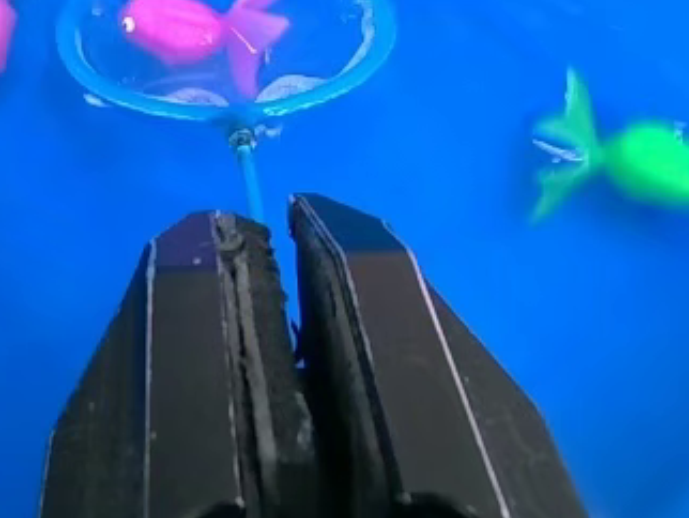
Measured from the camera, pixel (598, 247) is 18 cm away.
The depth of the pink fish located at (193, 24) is 18 cm.
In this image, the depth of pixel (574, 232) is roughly 18 cm.
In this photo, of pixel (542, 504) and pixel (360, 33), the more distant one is pixel (360, 33).
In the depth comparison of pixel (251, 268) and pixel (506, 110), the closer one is pixel (251, 268).
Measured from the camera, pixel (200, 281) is 7 cm away.
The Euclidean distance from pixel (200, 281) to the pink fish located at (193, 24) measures 12 cm.
